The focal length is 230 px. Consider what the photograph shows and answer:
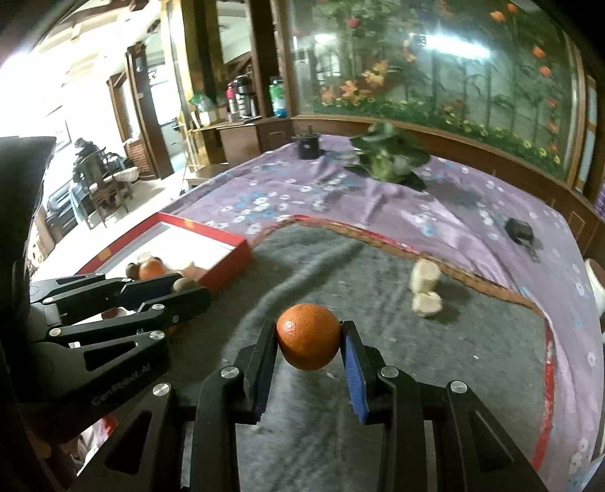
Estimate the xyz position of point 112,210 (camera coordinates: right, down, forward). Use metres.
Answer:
(-2.812, -0.854, 2.454)

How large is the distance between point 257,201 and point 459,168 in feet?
1.71

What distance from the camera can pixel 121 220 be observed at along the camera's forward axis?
224.7cm

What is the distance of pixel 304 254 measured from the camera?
279 mm

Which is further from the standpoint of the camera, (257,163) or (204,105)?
(204,105)

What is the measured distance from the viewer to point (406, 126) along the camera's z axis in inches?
39.63

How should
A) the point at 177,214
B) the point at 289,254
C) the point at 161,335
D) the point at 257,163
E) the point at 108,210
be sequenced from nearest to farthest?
the point at 161,335
the point at 289,254
the point at 177,214
the point at 257,163
the point at 108,210

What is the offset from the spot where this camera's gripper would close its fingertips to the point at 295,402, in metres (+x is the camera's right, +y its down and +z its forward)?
(-0.009, 0.065, 0.028)

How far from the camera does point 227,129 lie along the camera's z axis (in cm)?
147.4

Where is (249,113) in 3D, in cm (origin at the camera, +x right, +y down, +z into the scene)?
(-44.3, -123.7, 152.1)

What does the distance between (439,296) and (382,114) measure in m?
1.31

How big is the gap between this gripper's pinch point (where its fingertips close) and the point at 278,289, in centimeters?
11.4

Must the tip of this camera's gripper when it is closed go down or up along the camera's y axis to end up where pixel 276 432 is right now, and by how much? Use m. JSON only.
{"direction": "down", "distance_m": 0.084}

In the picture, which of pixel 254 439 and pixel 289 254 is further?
pixel 289 254

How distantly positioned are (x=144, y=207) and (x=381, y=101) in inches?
111.55

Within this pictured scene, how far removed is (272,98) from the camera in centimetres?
126.7

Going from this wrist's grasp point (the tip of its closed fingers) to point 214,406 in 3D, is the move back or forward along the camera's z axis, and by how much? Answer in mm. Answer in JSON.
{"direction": "back", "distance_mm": 69}

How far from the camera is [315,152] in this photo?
539 millimetres

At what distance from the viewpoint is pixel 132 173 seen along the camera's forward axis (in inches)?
92.31

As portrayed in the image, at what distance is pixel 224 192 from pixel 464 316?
476 mm

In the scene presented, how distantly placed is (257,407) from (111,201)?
3.86 m

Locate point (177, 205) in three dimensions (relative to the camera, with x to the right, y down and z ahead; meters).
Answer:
(-0.272, -0.136, 0.433)

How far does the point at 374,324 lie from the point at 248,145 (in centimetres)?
167.0

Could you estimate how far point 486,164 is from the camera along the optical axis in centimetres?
85.8

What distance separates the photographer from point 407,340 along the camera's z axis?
18.8 centimetres

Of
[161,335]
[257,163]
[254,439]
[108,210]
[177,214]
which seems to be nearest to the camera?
[161,335]

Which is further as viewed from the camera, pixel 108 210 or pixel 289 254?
pixel 108 210
